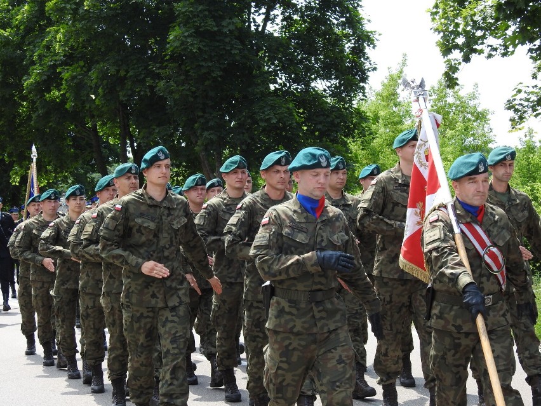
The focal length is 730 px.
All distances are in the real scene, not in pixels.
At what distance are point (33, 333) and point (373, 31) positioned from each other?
20.2 m

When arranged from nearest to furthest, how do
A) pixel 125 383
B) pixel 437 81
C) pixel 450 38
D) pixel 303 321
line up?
pixel 303 321 → pixel 125 383 → pixel 450 38 → pixel 437 81

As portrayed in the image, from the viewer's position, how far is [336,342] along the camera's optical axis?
525 cm

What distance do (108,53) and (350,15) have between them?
8949 millimetres

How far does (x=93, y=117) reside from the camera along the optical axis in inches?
1169

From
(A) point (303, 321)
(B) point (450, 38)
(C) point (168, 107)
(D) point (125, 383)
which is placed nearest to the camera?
(A) point (303, 321)

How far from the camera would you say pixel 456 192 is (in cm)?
563

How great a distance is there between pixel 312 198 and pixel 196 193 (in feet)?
16.3

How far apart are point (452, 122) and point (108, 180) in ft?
136

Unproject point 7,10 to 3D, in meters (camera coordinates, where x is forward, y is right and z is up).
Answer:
(33.97, -12.28, 9.00)

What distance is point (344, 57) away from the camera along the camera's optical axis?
26.5 m

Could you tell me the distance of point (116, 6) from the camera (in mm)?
24547

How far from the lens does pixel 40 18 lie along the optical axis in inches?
1228

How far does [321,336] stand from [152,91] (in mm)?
20906

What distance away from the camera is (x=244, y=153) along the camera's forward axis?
24.0m

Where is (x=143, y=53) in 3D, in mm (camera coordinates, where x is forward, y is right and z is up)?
(25375, -4448, 5213)

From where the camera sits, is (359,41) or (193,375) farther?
(359,41)

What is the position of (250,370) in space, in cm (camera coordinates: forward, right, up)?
(696, -19, -161)

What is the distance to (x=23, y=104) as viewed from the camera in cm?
3391

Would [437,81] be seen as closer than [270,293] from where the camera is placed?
No

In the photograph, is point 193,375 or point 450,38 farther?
point 450,38

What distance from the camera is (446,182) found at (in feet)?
18.2

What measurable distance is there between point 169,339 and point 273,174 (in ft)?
6.48
